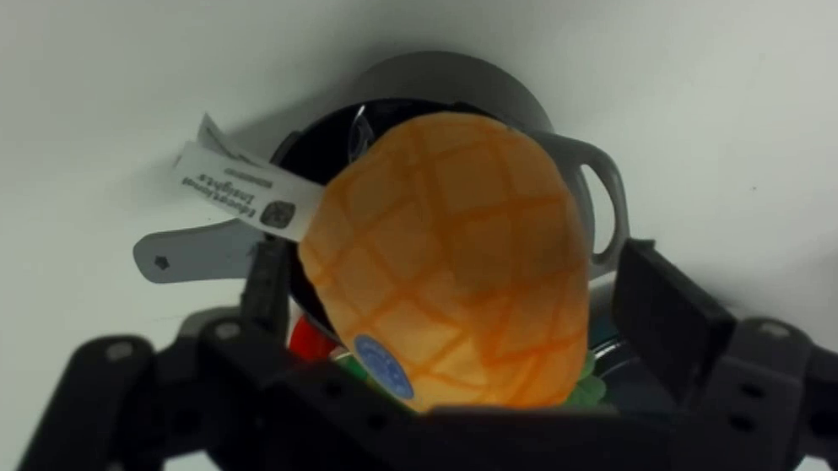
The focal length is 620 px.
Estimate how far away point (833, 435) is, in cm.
11.3
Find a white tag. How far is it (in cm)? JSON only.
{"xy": [251, 192], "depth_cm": 17.6}
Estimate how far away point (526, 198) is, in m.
0.157
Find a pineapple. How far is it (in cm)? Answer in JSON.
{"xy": [462, 221], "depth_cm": 15.3}
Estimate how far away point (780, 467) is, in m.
0.076
